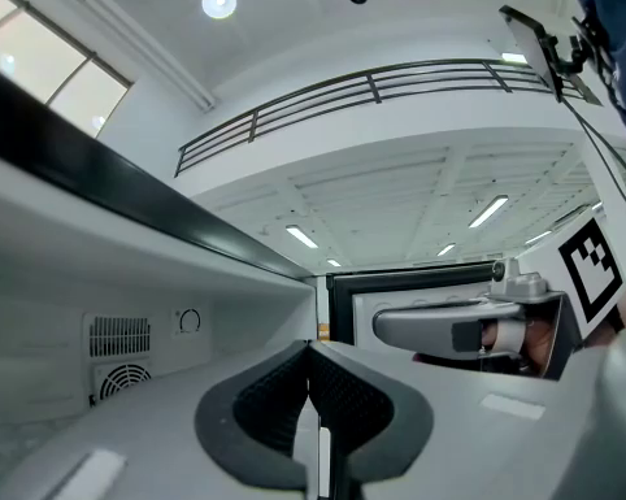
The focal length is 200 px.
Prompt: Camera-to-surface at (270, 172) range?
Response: 5.9ft

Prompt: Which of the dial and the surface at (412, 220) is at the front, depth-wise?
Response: the dial

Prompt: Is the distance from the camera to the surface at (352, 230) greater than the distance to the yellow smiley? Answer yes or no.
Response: no yellow smiley visible

